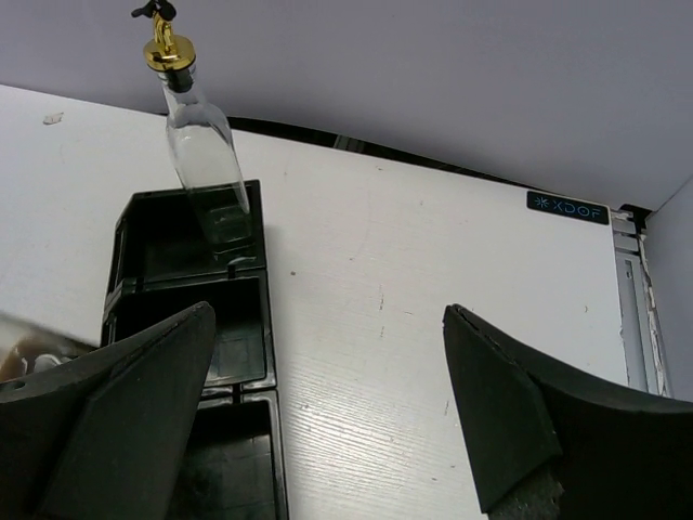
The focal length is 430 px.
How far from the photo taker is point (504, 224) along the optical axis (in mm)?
558

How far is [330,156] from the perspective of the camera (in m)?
0.614

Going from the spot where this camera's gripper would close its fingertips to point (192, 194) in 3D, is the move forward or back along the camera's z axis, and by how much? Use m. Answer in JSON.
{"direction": "forward", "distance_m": 0.252}

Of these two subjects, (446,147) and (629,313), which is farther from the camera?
(446,147)

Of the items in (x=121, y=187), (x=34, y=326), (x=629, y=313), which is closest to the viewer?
(x=34, y=326)

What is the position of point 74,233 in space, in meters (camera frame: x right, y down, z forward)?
(-0.347, -0.042, 0.535)

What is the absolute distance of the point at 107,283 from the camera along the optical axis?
0.499 meters

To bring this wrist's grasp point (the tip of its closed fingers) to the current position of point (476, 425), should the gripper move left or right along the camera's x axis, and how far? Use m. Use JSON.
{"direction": "right", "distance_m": 0.041}

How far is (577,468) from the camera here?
66 millimetres

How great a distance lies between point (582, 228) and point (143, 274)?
21.98 inches

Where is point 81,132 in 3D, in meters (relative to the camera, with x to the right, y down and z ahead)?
(-0.398, -0.201, 0.630)

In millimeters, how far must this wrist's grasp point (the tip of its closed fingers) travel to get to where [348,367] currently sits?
317

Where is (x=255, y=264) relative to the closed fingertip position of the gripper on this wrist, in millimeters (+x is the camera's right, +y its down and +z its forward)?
(-86, -18, 276)

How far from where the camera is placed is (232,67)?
0.604 meters

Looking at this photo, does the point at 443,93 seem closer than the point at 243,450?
No

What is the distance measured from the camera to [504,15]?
0.443m

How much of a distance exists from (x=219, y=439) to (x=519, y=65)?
20.23 inches

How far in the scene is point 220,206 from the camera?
1.393 ft

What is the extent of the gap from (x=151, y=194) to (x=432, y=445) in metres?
0.403

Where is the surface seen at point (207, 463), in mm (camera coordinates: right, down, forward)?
(-131, 185, 396)

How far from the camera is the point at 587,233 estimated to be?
21.80 inches

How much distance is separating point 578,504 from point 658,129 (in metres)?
0.563

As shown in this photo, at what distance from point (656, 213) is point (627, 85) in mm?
207

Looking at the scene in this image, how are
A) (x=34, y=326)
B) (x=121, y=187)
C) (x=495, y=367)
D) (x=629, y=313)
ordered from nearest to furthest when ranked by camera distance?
(x=495, y=367), (x=34, y=326), (x=629, y=313), (x=121, y=187)

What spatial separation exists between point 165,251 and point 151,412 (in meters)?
0.463

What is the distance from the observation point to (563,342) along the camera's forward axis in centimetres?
47.2
